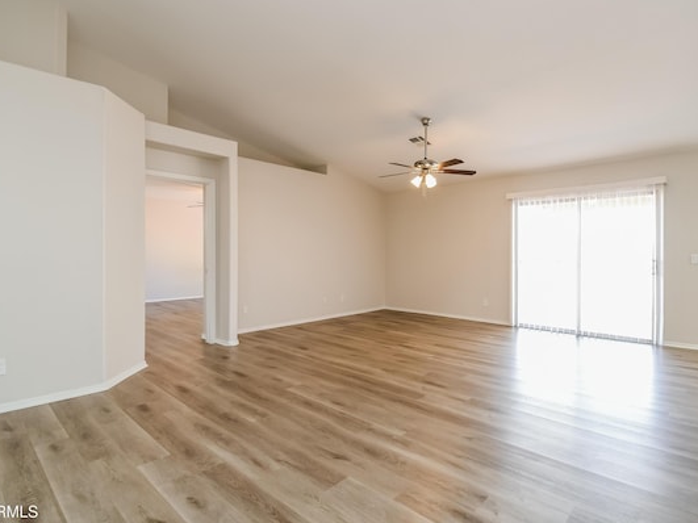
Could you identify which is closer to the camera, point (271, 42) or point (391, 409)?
point (391, 409)

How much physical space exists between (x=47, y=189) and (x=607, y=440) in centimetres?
498

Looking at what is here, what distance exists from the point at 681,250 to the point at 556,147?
2271 mm

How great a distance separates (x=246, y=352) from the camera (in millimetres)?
4964

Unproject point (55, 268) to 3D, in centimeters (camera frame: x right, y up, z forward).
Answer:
(-265, -6, 344)

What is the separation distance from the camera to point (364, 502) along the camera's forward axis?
6.42ft

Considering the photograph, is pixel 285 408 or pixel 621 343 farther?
pixel 621 343

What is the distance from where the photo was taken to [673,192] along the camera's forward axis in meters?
5.05

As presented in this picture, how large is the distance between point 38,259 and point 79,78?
8.33ft

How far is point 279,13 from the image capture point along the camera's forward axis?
11.5 feet

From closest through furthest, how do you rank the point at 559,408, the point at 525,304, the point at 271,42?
the point at 559,408 < the point at 271,42 < the point at 525,304

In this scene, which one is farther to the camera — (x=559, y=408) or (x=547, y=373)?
(x=547, y=373)

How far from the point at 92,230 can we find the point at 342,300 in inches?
195

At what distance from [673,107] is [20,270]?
675 cm

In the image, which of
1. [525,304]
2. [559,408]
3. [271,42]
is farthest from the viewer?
[525,304]

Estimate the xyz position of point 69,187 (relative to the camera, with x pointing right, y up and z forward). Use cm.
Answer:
(-257, 69, 348)

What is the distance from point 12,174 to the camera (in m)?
3.23

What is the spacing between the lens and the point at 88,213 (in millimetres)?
3587

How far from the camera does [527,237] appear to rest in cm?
649

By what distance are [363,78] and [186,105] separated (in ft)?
10.4

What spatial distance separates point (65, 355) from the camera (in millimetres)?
3505

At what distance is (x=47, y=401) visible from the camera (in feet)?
11.1

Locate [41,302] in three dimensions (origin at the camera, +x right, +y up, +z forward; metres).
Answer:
(-2.72, -0.37, 3.38)
